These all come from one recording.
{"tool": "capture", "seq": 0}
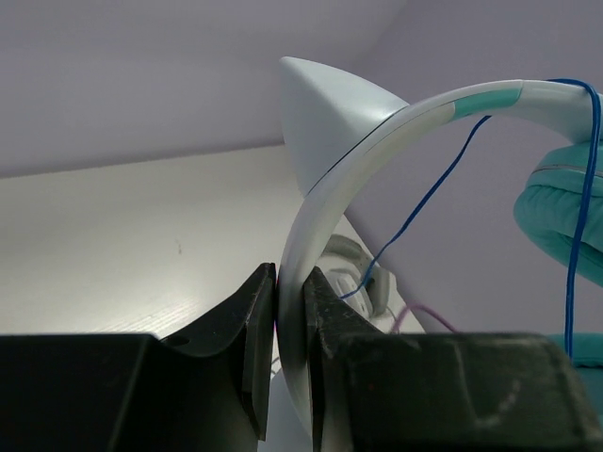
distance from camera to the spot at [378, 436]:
2.9 centimeters.
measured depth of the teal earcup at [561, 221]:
13.4 centimeters.
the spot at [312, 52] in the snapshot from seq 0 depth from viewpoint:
70.3 centimeters.
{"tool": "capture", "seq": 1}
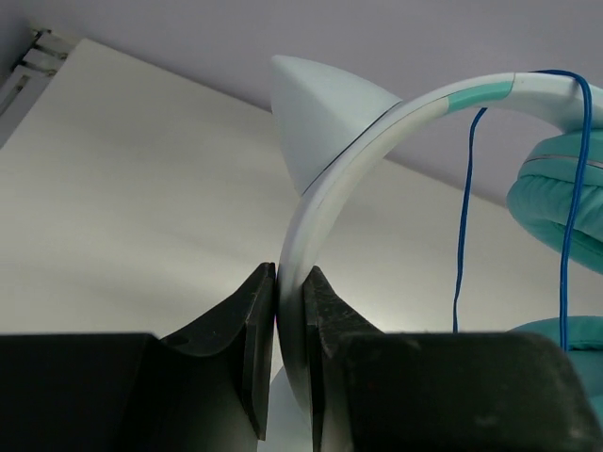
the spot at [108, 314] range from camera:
36.0 centimeters.
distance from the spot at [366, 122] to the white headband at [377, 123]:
0.3 centimeters.
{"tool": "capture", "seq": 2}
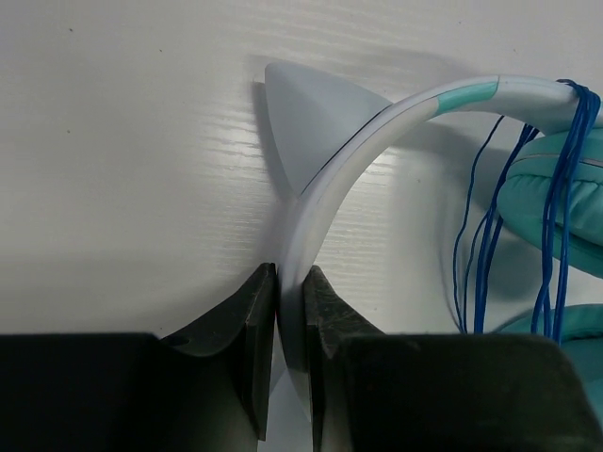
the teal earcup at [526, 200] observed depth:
13.8 centimeters.
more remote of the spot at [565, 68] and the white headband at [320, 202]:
The spot at [565, 68].
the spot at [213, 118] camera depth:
14.7 centimeters.
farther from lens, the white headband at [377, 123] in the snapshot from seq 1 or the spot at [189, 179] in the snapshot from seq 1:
The spot at [189, 179] in the snapshot from seq 1.
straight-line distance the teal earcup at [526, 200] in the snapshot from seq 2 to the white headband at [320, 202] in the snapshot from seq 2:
8.1 centimeters.
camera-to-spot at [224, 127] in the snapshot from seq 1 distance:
47.2 centimeters.
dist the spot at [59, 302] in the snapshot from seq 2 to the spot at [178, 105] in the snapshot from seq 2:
8.5 centimeters.
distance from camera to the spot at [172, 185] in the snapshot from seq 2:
14.3 centimeters.
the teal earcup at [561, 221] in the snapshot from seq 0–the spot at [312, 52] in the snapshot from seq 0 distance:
66.7 centimeters.
